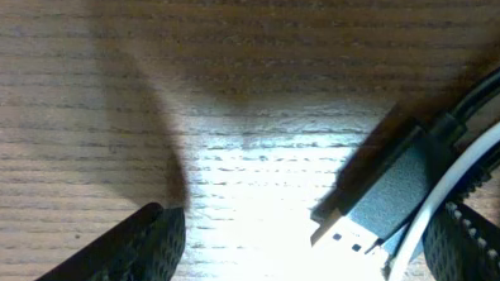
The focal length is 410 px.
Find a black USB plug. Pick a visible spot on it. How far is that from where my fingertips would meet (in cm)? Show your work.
Where the fingertips would meet: at (302, 228), depth ~ 9.5 cm
Black USB plug: at (375, 206), depth ~ 9.5 cm
Forward = object depth - fingertip depth = 9.5 - 9.5 = 0.0 cm
Right of the fingertips ~ 1.7 cm
Down from the fingertips ~ -0.5 cm
Straight-line distance = sqrt(forward**2 + right**2 + down**2) = sqrt(0.0**2 + 1.7**2 + (-0.5)**2) = 1.8 cm
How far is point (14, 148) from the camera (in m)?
0.09
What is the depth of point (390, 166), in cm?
9.2
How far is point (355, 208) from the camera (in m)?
0.10
